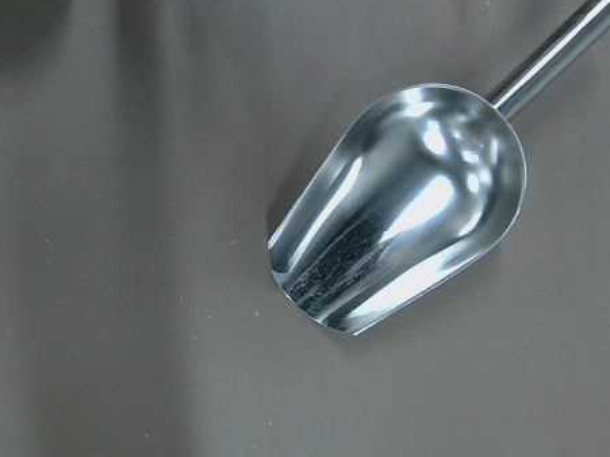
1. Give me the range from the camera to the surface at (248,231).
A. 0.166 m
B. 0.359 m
B
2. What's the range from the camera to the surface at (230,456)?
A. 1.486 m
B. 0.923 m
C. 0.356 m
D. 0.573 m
C
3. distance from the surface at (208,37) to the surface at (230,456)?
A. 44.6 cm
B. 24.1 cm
B
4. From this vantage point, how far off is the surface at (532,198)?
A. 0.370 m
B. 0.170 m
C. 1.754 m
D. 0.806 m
A
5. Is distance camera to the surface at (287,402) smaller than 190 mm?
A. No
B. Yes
A
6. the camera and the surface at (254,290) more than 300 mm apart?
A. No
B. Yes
B
